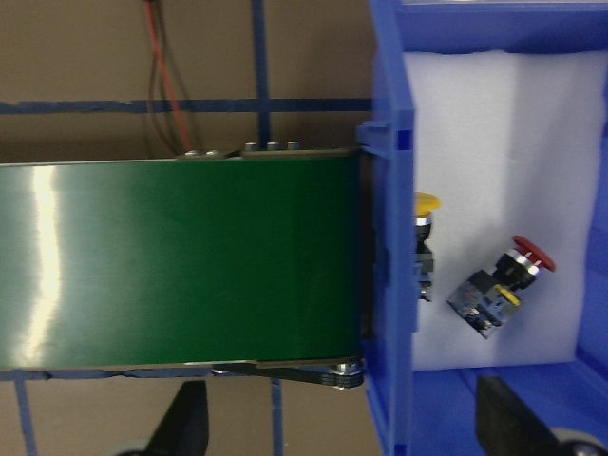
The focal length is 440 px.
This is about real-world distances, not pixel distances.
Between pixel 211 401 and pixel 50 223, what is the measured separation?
0.220 metres

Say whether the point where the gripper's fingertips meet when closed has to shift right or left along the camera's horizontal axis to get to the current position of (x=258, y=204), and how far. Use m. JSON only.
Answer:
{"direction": "left", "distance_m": 0.044}

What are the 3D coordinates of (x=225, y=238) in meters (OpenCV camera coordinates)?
(-0.056, 0.008, 0.309)

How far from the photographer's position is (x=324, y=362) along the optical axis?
0.330 m

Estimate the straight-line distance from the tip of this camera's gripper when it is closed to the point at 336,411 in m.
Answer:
0.291

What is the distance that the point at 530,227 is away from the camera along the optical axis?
35.7 cm

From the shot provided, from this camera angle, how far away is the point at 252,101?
0.355 m

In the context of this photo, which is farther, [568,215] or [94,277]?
[568,215]

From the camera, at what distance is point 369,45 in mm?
348

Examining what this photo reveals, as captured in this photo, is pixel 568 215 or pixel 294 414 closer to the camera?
pixel 568 215

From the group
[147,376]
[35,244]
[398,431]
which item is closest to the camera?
[398,431]

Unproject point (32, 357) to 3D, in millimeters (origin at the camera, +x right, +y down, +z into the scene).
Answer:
(-201, 95, 323)

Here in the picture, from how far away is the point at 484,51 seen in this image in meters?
0.325

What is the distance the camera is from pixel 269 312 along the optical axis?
0.321m

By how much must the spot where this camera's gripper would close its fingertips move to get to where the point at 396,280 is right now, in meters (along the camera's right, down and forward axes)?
(0.039, -0.028, 0.088)

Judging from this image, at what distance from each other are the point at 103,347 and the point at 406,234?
23.5 cm

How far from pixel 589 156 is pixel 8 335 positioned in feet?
1.509

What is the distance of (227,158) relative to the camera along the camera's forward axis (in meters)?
0.297

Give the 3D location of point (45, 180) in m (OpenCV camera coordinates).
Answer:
(-0.177, -0.032, 0.299)

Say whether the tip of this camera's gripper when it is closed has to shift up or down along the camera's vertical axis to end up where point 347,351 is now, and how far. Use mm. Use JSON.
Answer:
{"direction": "down", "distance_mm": 34}

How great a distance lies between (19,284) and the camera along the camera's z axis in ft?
1.029

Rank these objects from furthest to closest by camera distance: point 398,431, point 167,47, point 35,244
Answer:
point 167,47 > point 35,244 > point 398,431

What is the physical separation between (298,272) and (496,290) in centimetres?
14.9

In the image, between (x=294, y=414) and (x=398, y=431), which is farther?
(x=294, y=414)

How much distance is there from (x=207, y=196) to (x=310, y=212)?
7.1 cm

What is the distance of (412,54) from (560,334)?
266 millimetres

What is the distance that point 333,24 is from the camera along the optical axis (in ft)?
1.126
